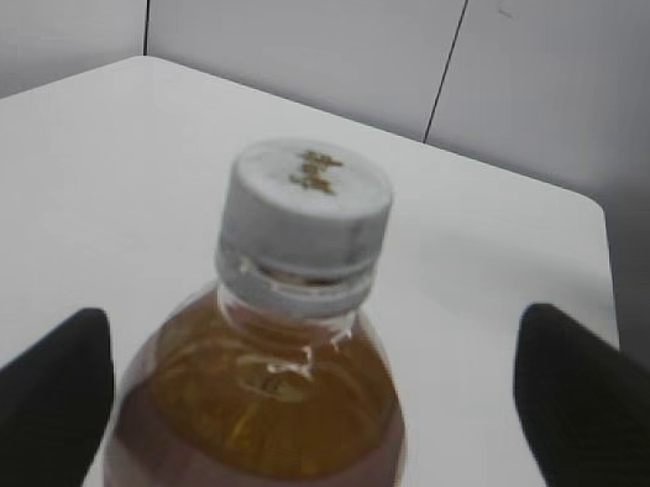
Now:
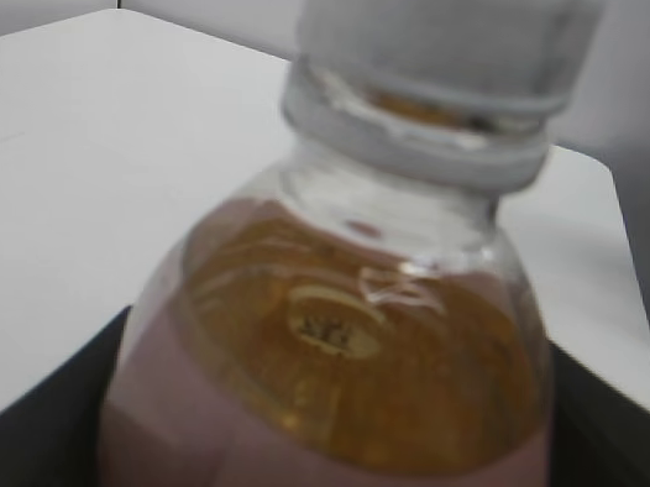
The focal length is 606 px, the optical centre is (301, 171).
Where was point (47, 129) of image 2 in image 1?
[79, 174]
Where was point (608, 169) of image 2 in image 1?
[600, 208]
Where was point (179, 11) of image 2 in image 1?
[200, 56]
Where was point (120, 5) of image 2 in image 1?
[146, 52]
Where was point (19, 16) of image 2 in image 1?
[54, 64]
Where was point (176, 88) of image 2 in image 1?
[194, 132]
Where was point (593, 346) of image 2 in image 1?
hidden
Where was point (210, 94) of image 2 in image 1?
[225, 137]
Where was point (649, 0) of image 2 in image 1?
[632, 50]
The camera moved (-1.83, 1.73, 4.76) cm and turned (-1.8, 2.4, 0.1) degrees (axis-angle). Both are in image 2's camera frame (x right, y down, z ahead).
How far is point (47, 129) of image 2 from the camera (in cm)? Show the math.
Same point in image 1: (79, 174)
Lens distortion: small
Without the rotation = (79, 174) rotated by (1.8, -2.4, -0.1) degrees = (50, 155)
Shift in y = 155 − 129 = 26 px
Pixels from centre = 155 − 171 = -16 px
Depth = (focal length × move down − pixels from centre × move ahead) / shift = (606 × 1.73 − (-16) × 4.76) / 26 = (1048.38 − (-76.16)) / 26 = 1124.54 / 26 = 43.3 cm
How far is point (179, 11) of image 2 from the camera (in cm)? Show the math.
Same point in image 1: (200, 56)
Lens distortion: small
Without the rotation = (200, 56) rotated by (1.8, -2.4, -0.1) degrees = (173, 35)
Shift in y = 35 − 11 = 24 px
Pixels from centre = 35 − 171 = -136 px
Depth = (focal length × move down − pixels from centre × move ahead) / shift = (606 × 1.73 − (-136) × 4.76) / 24 = (1048.38 − (-647.36)) / 24 = 1695.74 / 24 = 70.7 cm
